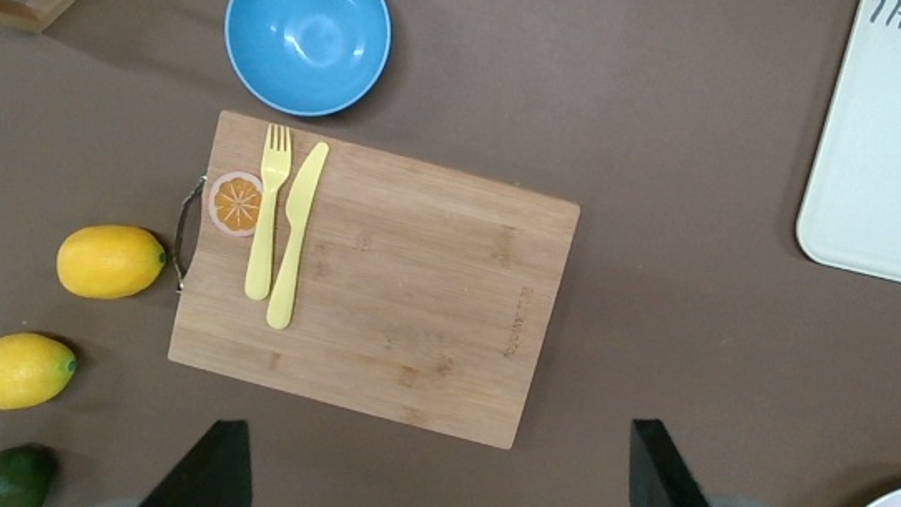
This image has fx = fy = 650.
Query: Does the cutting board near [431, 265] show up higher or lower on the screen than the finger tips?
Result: higher
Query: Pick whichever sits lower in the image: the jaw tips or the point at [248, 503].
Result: the point at [248, 503]
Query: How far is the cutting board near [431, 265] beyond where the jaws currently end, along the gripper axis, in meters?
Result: 0.41
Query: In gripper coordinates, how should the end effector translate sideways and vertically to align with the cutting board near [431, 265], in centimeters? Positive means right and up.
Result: (-4, -4)
